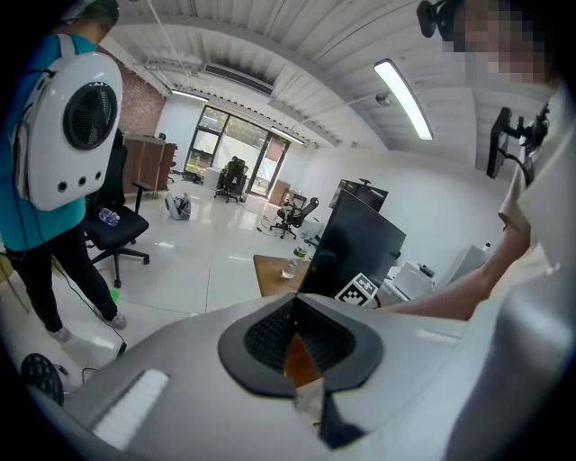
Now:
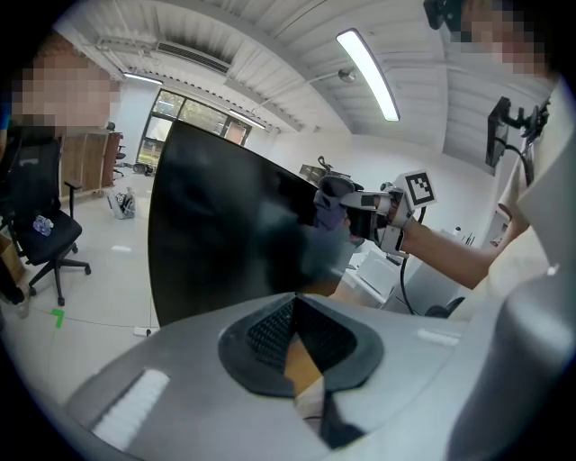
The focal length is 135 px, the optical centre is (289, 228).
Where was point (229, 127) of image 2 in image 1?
[269, 142]
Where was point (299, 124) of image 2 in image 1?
[336, 140]
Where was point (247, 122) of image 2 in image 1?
[287, 138]
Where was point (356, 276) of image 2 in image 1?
[392, 285]
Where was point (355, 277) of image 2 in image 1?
[391, 286]
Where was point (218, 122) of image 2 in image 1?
[258, 137]
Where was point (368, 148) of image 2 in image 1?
[404, 163]
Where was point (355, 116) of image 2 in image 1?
[390, 133]
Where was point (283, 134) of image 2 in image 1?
[320, 149]
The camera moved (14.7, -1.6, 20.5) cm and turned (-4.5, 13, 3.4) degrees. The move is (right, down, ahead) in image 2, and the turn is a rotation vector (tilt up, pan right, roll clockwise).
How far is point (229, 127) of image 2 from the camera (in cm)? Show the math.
In image 1: (269, 142)
Lens distortion: too large to triangulate
Estimated depth ≈ 390.5 cm
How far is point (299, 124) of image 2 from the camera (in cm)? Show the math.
In image 1: (336, 140)
Lens distortion: too large to triangulate
Estimated depth ≈ 344.2 cm
